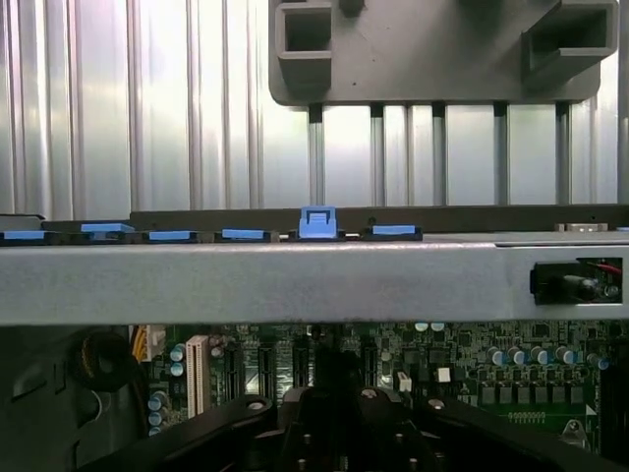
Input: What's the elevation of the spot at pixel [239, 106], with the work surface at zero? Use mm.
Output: 0 millimetres
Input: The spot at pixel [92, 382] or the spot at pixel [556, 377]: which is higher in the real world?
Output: the spot at pixel [92, 382]
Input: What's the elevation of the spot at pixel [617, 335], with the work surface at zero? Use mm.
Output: 21 millimetres
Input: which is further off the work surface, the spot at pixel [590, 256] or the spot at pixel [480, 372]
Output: the spot at pixel [590, 256]
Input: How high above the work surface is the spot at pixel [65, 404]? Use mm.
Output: 79 millimetres
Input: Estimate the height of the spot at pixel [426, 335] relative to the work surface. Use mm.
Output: 20 millimetres
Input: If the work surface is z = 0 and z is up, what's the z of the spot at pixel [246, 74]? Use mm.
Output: 0 millimetres
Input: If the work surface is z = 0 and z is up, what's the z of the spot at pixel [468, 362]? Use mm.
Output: 20 millimetres
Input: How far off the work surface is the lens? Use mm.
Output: 250 millimetres
